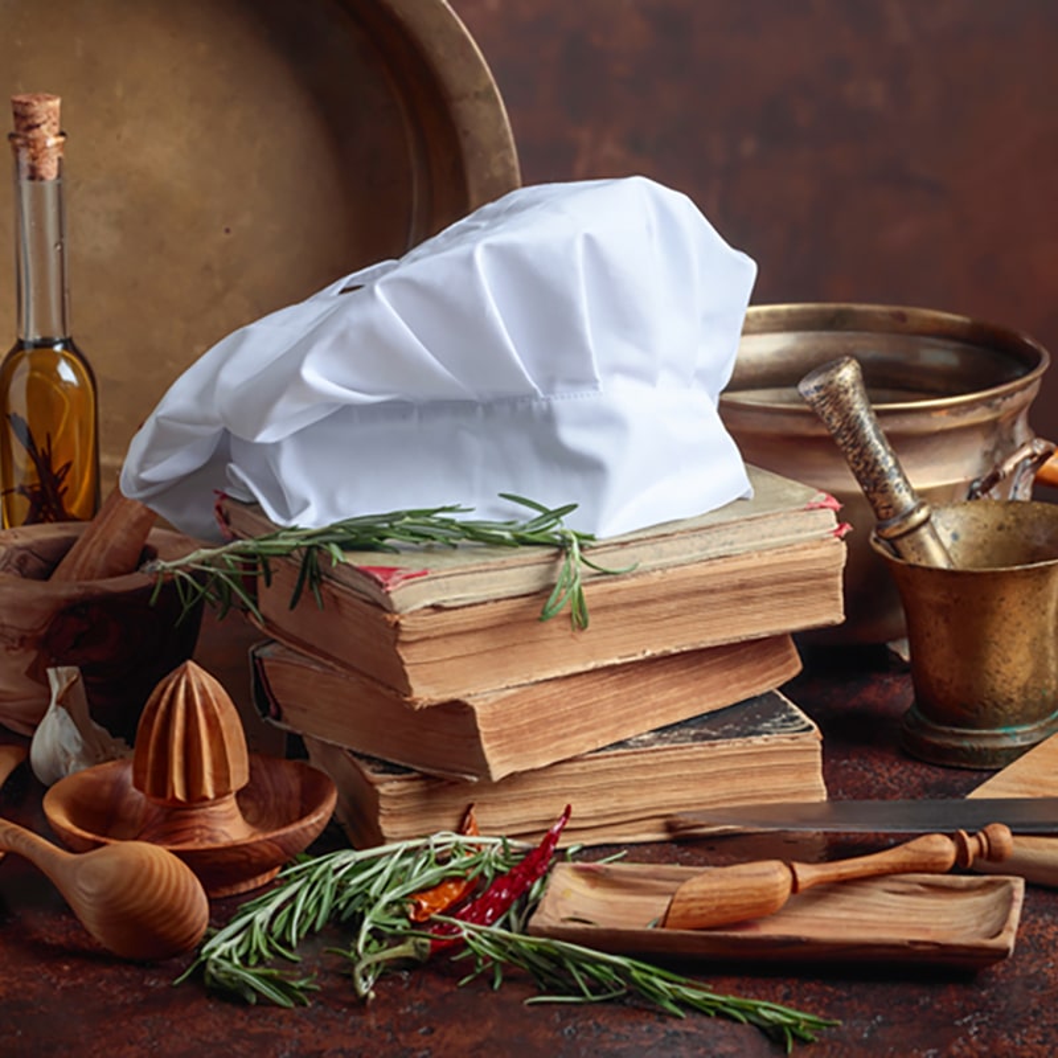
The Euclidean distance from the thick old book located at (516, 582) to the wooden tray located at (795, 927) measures 18.9cm.
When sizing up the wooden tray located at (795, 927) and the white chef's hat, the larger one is the white chef's hat.
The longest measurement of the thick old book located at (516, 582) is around 25.8cm.
